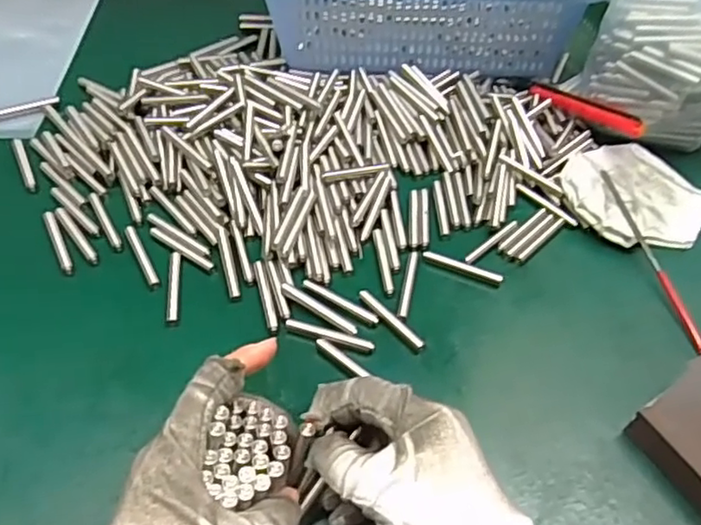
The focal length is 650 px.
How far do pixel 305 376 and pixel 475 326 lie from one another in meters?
0.119

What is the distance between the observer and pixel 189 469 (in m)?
0.292

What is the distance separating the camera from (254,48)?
2.087ft

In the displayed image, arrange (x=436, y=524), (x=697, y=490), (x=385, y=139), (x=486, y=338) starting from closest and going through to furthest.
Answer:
1. (x=436, y=524)
2. (x=697, y=490)
3. (x=486, y=338)
4. (x=385, y=139)

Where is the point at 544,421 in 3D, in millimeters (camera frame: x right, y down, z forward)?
(118, 97, 385)

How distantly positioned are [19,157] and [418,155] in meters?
0.313

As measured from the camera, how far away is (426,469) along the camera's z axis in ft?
0.936

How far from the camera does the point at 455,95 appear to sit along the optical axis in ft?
1.833

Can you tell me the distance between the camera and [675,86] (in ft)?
1.616

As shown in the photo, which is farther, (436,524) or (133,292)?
(133,292)

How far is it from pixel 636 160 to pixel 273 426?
39.4 centimetres

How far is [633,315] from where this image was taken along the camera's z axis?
0.440 meters

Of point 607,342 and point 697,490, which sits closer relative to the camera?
point 697,490

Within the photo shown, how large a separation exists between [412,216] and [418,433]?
22.6 centimetres

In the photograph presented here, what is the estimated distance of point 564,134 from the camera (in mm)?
555

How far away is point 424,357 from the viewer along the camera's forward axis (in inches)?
16.18

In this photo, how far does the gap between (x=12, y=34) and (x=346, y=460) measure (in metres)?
0.559

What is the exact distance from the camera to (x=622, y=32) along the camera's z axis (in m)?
0.513

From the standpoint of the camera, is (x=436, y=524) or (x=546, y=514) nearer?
(x=436, y=524)

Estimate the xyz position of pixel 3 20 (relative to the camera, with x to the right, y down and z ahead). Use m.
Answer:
(-0.330, -0.232, 0.652)

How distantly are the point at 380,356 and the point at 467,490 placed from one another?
13.9 cm

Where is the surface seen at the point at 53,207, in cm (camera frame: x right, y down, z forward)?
(-21.4, -4.0, 48.9)

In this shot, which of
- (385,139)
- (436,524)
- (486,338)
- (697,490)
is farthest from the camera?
(385,139)
